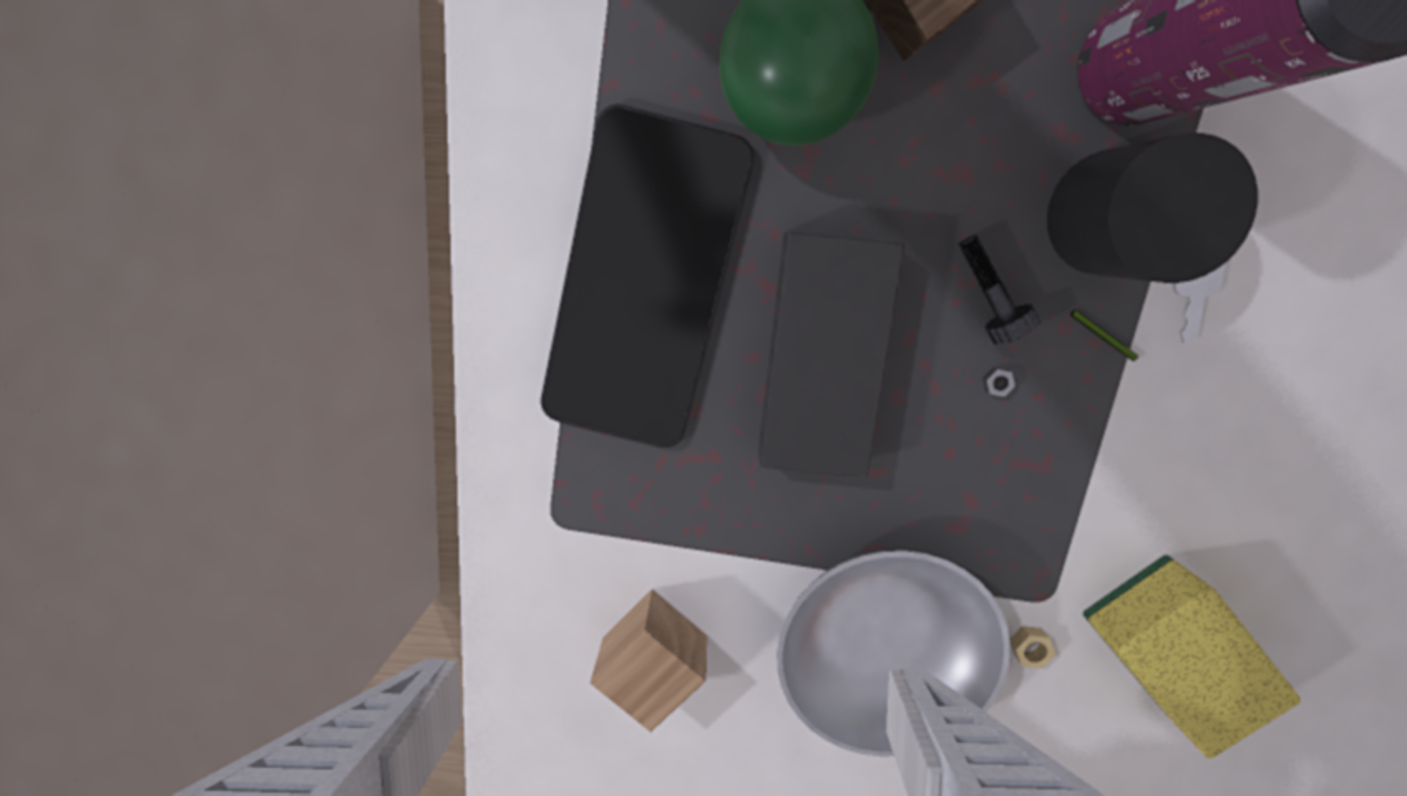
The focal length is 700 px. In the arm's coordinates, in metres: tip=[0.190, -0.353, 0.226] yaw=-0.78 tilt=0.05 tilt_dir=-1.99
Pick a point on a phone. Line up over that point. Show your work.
Phone: at (644, 274)
Where the gripper would land: (704, 381)
Gap right in the image ≈ -0.029 m
Gap up in the image ≈ 0.056 m
Image right, in the arm's axes = (cos(yaw), sin(yaw)) = (cos(-0.78), sin(-0.78)) = (0.711, -0.703)
Image up, in the arm's axes = (-sin(yaw), cos(yaw)) = (0.703, 0.711)
Move = gap right × image right + gap up × image up = -0.029 × (0.711, -0.703) + 0.056 × (0.703, 0.711) = (0.019, 0.060) m
New position = tip + move = (0.190, -0.353) + (0.019, 0.060) = (0.209, -0.293) m
Length of the move = √(0.019² + 0.060²) = 0.063 m
Already lined up (within 0.02 m)? 0.063 ≥ 0.02, so no
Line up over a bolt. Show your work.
Bolt: at (998, 297)
Where the gripper would land: (704, 381)
Gap right in the image ≈ 0.142 m
Gap up in the image ≈ 0.044 m
Image right, in the arm's axes = (cos(yaw), sin(yaw)) = (cos(-0.78), sin(-0.78)) = (0.711, -0.703)
Image up, in the arm's axes = (-sin(yaw), cos(yaw)) = (0.703, 0.711)
Move = gap right × image right + gap up × image up = 0.142 × (0.711, -0.703) + 0.044 × (0.703, 0.711) = (0.132, -0.069) m
New position = tip + move = (0.190, -0.353) + (0.132, -0.069) = (0.322, -0.422) m
Length of the move = √(0.132² + (-0.069)²) = 0.149 m
Already lined up (within 0.02 m)? 0.149 ≥ 0.02, so no
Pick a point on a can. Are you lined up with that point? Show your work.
Can: at (1226, 50)
Where the gripper would land: (704, 381)
Gap right in the image ≈ 0.178 m
Gap up in the image ≈ 0.134 m
Image right, in the arm's axes = (cos(yaw), sin(yaw)) = (cos(-0.78), sin(-0.78)) = (0.711, -0.703)
Image up, in the arm's axes = (-sin(yaw), cos(yaw)) = (0.703, 0.711)
Move = gap right × image right + gap up × image up = 0.178 × (0.711, -0.703) + 0.134 × (0.703, 0.711) = (0.221, -0.030) m
New position = tip + move = (0.190, -0.353) + (0.221, -0.030) = (0.411, -0.383) m
Length of the move = √(0.221² + (-0.030)²) = 0.223 m
Lined up (within 0.02 m)? 0.223 ≥ 0.02, so no
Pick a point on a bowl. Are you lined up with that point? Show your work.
Bowl: at (881, 635)
Where the gripper would land: (704, 381)
Gap right in the image ≈ 0.099 m
Gap up in the image ≈ -0.145 m
Image right, in the arm's axes = (cos(yaw), sin(yaw)) = (cos(-0.78), sin(-0.78)) = (0.711, -0.703)
Image up, in the arm's axes = (-sin(yaw), cos(yaw)) = (0.703, 0.711)
Move = gap right × image right + gap up × image up = 0.099 × (0.711, -0.703) + (-0.145) × (0.703, 0.711) = (-0.032, -0.173) m
New position = tip + move = (0.190, -0.353) + (-0.032, -0.173) = (0.158, -0.526) m
Length of the move = √((-0.032)² + (-0.173)²) = 0.176 m
Lined up (within 0.02 m)? 0.176 ≥ 0.02, so no
